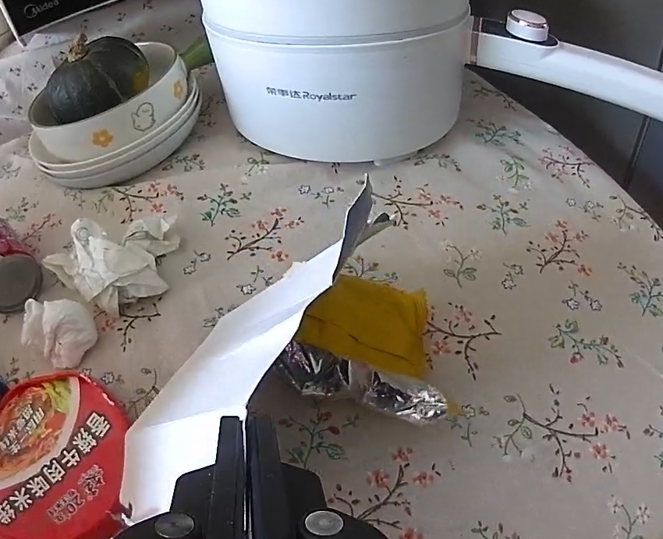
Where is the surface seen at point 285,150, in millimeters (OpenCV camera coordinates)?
(-35, -96, 380)

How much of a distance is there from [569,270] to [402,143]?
0.16 meters

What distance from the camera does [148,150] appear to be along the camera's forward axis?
1.222ft

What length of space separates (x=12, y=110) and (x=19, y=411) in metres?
0.42

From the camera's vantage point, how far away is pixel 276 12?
28.4 cm

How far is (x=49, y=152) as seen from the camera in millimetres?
374

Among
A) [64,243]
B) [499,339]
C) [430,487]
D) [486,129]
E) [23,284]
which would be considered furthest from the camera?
[486,129]

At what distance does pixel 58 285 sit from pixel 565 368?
1.186 ft

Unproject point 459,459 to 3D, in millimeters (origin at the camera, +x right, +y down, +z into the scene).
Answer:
(70, 97, 233)

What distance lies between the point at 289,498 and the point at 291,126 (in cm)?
31.1

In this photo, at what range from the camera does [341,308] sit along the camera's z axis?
0.822 ft

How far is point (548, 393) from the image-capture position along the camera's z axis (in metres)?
0.25

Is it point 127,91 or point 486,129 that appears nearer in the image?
point 127,91

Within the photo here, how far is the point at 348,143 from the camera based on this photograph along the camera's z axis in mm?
360

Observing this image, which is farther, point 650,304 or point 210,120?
point 210,120

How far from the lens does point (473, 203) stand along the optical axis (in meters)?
0.36

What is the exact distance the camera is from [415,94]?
33.8 centimetres
